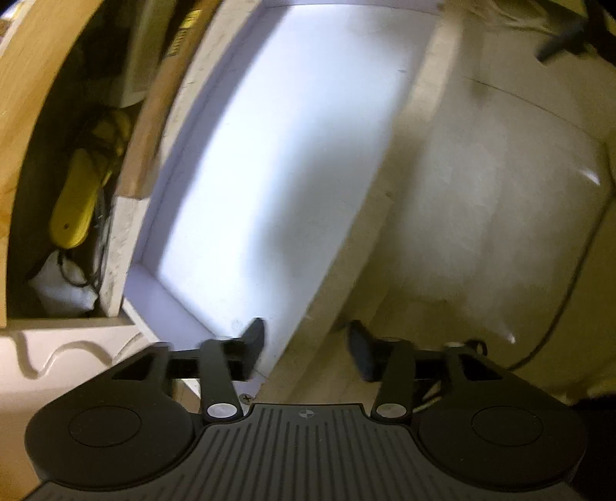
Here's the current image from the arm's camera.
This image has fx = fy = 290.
Question: depth from camera for the spot at pixel (103,140)
(Unit: mm)
Answer: Roughly 207 mm.

Question: What is the depth value of the spot at pixel (231,283)? (Unit: mm)
Answer: Roughly 270 mm.

Question: How big is the depth gap between the spot at pixel (212,195) and the spot at pixel (317,301)? (Unit: mm)
Answer: Roughly 153 mm.

Question: Guess how far the spot at pixel (336,158) is from the lens. (Unit: mm)
Answer: Roughly 229 mm.

Question: The spot at pixel (465,288) closer than 520 mm to the lens?
Answer: Yep.

Question: Give me the depth of the spot at pixel (102,352). (Unit: mm)
Answer: Roughly 221 mm.

Question: Please determine how far apart the spot at pixel (465,288) and the spot at pixel (231,283) are. (Unit: mm)
Answer: Roughly 239 mm.

